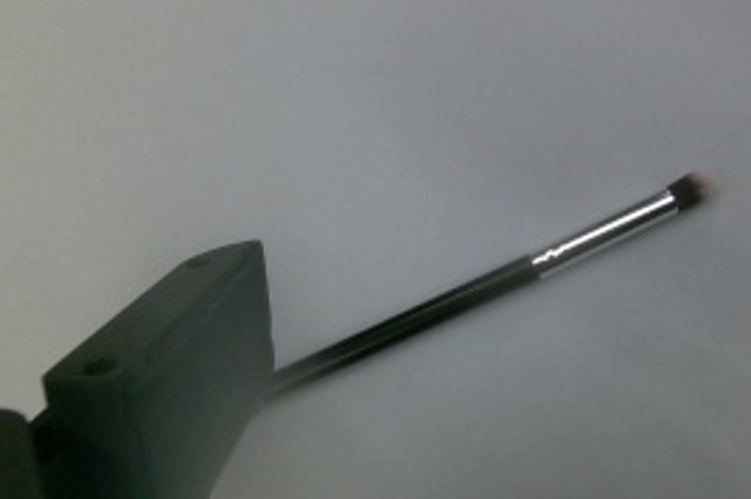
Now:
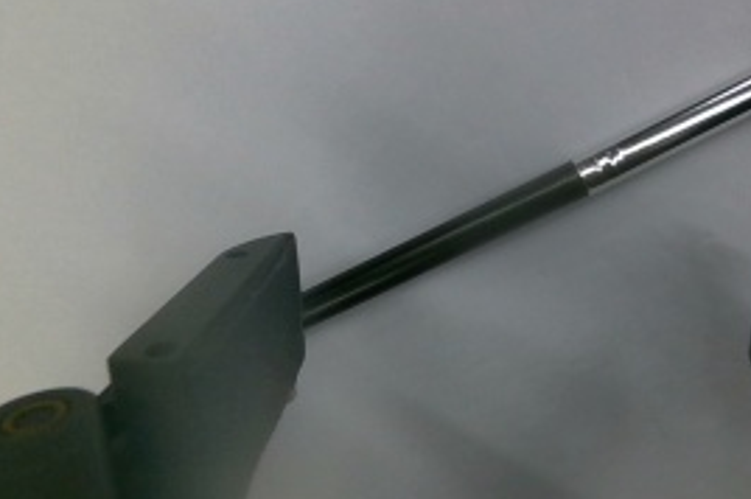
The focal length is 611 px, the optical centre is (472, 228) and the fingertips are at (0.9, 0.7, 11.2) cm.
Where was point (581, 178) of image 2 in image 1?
[532, 265]
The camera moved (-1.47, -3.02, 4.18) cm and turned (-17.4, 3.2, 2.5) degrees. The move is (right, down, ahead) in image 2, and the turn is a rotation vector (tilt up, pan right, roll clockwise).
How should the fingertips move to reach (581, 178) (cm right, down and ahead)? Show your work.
Match in image 1: (532, 265)
Lens distortion: small
Without the rotation = (532, 265) rotated by (17.4, -3.2, -2.5) degrees = (496, 75)
Shift in y = 75 - 178 = -103 px
Pixels from centre = 75 - 228 = -153 px
Depth = (focal length × move down - pixels from centre × move ahead) / shift = (611 × (-3.02) - (-153) × 4.18) / (-103) = (-1845.22 - (-639.54)) / (-103) = -1205.68 / (-103) = 11.7 cm
Right of the camera = (x - centre x) × depth / focal length = (581 - 472) × 11.7 / 611 = 2.1 cm
Down from the camera = (y - centre y) × depth / focal length = (178 - 228) × 11.7 / 611 = -1.0 cm
Offset = (right, down, depth) - fingertips = (2.1, -1.0, 11.7) - (0.9, 0.7, 11.2) = (1.2, -1.7, 0.5) cm
Is that point where the fingertips would close? maybe
